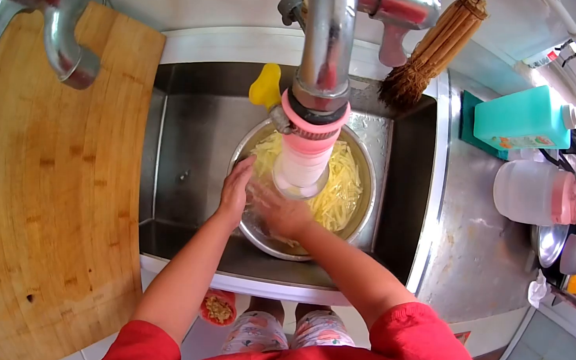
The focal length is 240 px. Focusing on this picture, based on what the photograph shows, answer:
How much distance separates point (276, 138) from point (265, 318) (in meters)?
0.481

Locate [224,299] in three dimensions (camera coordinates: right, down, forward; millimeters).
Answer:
(-315, 591, 1061)

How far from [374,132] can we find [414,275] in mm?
333

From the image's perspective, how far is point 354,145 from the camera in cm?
49.0

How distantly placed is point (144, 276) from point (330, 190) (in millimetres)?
425

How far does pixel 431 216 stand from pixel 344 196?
19.5cm

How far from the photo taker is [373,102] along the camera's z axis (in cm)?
48.0

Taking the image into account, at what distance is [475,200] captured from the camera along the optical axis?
1.211ft

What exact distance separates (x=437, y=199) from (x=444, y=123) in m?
0.137

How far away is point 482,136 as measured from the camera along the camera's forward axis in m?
0.344

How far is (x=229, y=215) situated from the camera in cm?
38.7

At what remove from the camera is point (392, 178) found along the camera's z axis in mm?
514

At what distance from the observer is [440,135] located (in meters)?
0.361

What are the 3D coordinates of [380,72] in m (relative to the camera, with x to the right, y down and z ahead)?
(0.158, -0.184, 0.362)

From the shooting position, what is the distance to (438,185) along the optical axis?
367 mm

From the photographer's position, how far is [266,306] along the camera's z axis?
2.355 ft

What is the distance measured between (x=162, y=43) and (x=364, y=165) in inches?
18.25

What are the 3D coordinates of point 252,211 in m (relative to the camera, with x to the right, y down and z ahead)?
(-0.075, 0.068, 0.511)
